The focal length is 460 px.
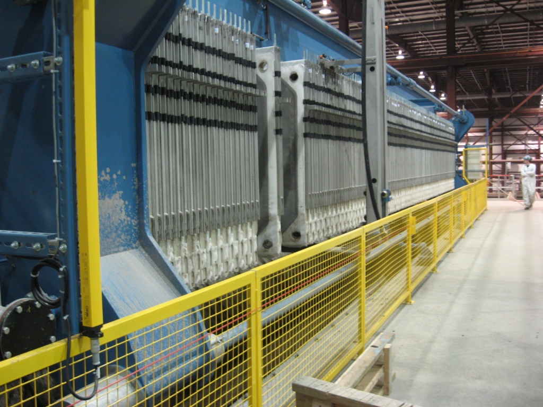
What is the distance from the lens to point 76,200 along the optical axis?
1.48m

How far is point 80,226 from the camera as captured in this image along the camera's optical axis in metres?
1.45

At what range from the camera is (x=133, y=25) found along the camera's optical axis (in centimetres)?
227

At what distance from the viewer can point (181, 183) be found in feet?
9.16

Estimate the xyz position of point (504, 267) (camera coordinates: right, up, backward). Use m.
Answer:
(3.40, -0.93, -6.78)

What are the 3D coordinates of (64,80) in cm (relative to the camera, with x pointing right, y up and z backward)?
(-64, 38, -145)

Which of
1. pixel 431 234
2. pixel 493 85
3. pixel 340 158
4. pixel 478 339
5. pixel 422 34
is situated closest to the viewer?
pixel 478 339

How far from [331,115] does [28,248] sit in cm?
354

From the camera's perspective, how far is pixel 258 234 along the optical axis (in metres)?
3.73

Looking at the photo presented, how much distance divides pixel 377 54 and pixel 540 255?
489 cm

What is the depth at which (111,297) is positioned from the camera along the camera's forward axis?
2096 mm

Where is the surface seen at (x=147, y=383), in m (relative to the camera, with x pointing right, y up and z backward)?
(-0.53, -0.77, -1.98)

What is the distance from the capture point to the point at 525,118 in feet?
96.4

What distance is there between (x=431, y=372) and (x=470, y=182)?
42.0 feet

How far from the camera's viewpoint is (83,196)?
4.69 ft

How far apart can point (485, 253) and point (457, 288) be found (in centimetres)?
256

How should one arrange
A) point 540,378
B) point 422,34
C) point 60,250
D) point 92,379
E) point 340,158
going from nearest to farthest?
point 60,250 < point 92,379 < point 540,378 < point 340,158 < point 422,34

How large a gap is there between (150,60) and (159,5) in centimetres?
38

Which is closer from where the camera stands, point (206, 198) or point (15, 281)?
point (15, 281)

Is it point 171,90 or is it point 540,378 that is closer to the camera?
point 171,90

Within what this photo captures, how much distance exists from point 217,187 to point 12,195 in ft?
4.22

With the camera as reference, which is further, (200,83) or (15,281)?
(200,83)

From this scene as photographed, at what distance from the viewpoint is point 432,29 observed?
1455cm
